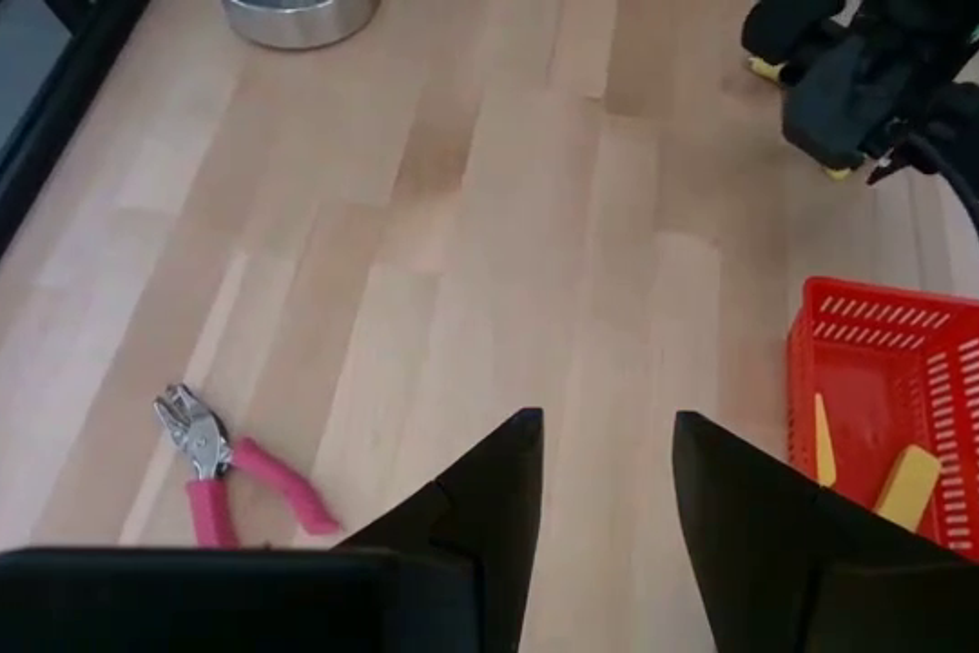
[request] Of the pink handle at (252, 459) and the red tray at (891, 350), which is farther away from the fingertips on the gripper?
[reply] The red tray.
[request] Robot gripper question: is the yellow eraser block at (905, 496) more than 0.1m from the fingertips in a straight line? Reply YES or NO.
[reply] YES.
